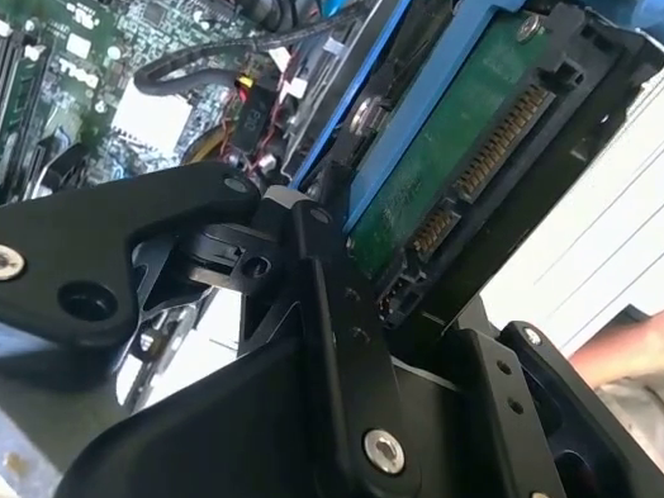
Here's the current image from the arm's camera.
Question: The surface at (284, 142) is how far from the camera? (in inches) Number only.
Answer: 12.3

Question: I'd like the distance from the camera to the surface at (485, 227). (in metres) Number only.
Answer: 0.096

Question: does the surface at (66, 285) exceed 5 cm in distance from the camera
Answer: Yes.

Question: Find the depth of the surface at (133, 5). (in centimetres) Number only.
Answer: 32.2

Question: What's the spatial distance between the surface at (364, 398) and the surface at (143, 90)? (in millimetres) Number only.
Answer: 166

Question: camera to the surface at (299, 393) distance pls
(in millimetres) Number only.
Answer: 78

